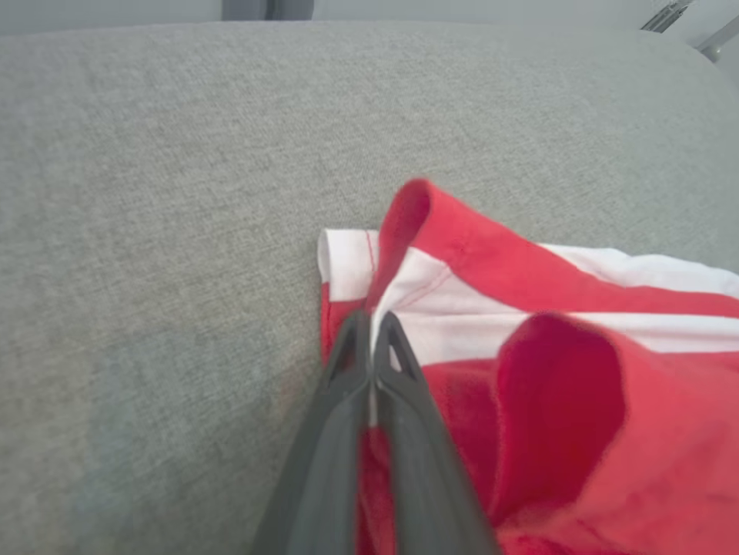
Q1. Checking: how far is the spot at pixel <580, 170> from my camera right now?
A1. 8.0 in

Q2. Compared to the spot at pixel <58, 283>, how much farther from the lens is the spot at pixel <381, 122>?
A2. 2.6 in

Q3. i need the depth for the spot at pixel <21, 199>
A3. 3.5 in

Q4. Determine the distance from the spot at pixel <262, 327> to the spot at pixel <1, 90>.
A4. 3.6 in

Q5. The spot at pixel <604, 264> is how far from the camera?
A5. 6.8 in

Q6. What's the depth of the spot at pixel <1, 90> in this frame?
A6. 3.9 in

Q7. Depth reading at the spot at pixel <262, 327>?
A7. 3.9 in

